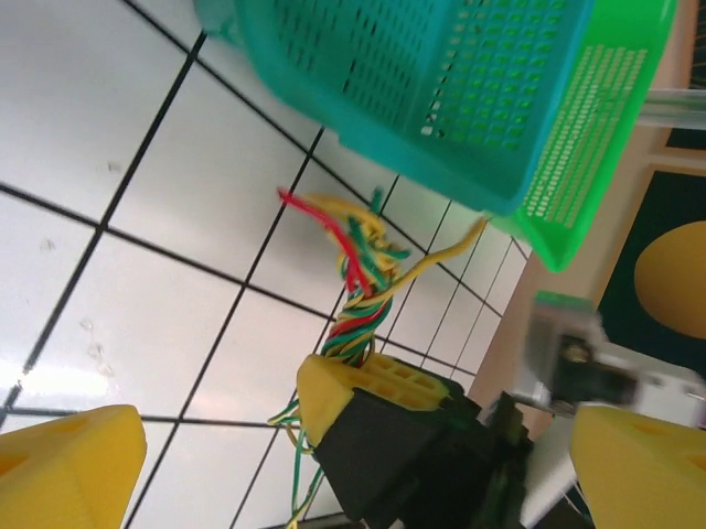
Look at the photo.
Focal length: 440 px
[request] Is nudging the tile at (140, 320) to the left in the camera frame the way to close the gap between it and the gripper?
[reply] No
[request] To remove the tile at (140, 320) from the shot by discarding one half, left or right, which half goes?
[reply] Left
